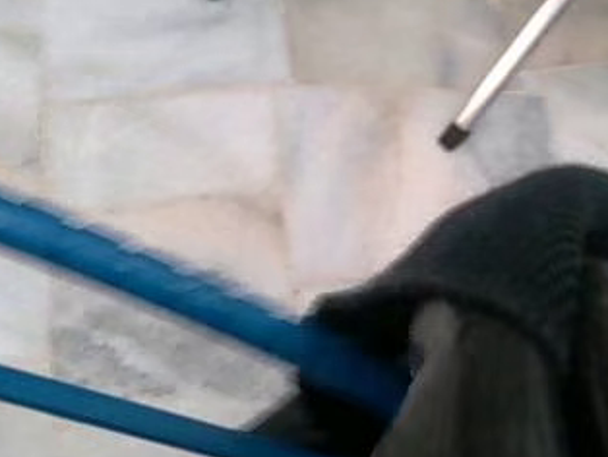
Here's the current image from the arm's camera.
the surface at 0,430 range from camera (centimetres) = 75
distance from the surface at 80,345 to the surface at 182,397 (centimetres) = 11
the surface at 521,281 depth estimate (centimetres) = 7
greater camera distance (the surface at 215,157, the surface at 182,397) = surface at 215,157
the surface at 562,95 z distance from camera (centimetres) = 99
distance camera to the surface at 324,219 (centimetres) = 88
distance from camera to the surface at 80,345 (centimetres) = 81
